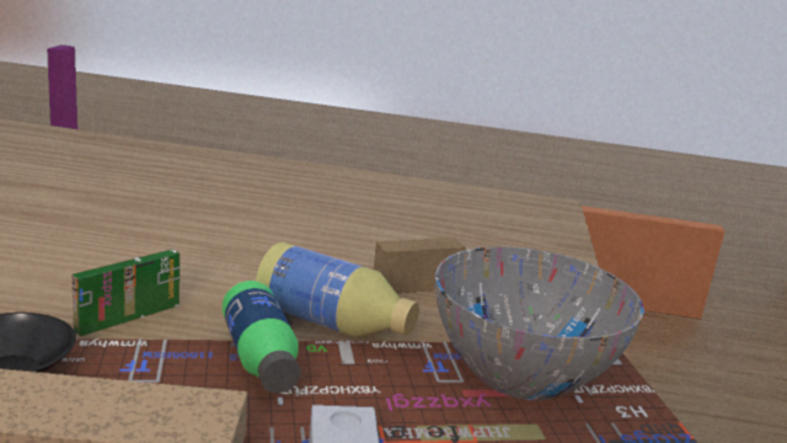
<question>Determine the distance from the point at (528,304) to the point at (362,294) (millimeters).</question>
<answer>163mm.</answer>
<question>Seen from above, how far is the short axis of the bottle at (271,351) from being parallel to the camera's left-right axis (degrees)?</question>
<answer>24°.</answer>
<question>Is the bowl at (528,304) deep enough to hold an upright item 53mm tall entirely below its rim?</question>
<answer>Yes.</answer>
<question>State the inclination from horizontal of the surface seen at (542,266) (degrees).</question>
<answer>79°.</answer>
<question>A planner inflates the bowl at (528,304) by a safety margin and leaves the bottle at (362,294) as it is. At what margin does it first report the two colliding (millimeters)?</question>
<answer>21mm.</answer>
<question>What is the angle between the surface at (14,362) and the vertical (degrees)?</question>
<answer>90°.</answer>
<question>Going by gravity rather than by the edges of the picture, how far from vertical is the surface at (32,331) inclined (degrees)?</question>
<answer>47°.</answer>
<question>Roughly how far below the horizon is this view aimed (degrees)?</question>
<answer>21°.</answer>
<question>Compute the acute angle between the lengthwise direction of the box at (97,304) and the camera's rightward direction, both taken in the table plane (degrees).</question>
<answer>48°.</answer>
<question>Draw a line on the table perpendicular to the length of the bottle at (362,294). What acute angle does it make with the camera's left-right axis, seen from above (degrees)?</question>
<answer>66°.</answer>
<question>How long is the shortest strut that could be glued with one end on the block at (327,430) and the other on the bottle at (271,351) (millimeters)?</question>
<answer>48mm.</answer>
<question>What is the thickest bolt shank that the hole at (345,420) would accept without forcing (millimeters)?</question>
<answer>22mm.</answer>
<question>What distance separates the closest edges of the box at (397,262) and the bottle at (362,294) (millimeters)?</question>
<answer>52mm.</answer>
